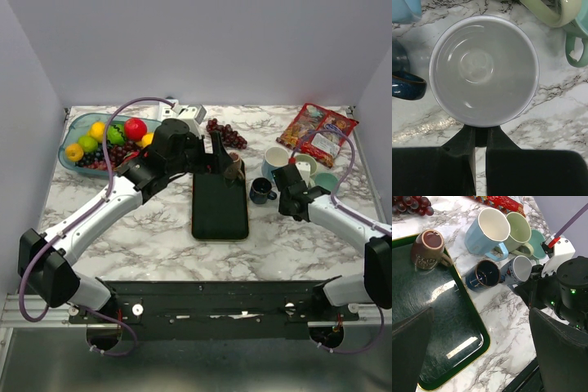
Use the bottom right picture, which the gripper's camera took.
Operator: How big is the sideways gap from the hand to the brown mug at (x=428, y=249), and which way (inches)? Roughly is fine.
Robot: The TCP must translate sideways to align with the brown mug at (x=428, y=249), by 4 inches to the left.
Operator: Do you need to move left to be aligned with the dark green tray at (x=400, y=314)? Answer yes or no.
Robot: Yes.
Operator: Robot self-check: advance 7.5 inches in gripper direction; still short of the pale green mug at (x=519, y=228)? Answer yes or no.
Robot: Yes.
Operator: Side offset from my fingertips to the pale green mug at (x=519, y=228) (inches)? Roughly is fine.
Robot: Centering the tool tip on the pale green mug at (x=519, y=228) calls for a sideways translation of 4 inches to the right.
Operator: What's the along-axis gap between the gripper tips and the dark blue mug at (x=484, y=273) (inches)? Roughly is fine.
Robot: The remaining forward travel before the fingers are even with the dark blue mug at (x=484, y=273) is 9 inches.
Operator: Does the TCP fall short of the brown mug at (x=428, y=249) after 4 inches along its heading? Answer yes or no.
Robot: Yes.
